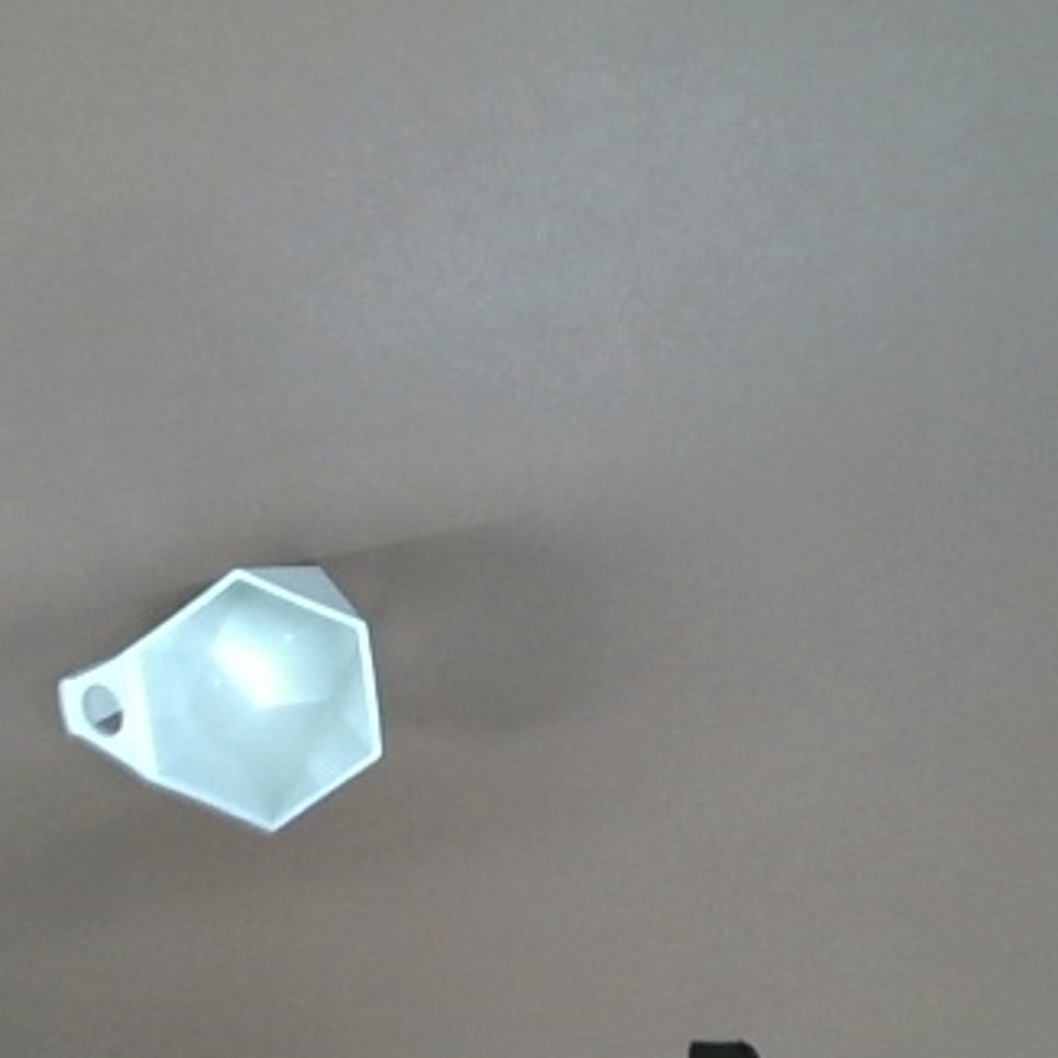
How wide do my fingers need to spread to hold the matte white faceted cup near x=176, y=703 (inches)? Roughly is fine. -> 4
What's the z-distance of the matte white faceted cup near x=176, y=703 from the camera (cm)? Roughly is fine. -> 44
